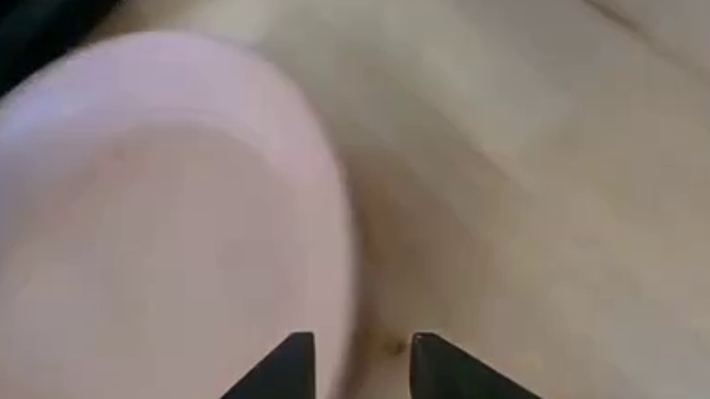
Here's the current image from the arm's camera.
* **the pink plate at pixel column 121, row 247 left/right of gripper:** left
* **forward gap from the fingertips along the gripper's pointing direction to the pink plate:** 10.9 cm
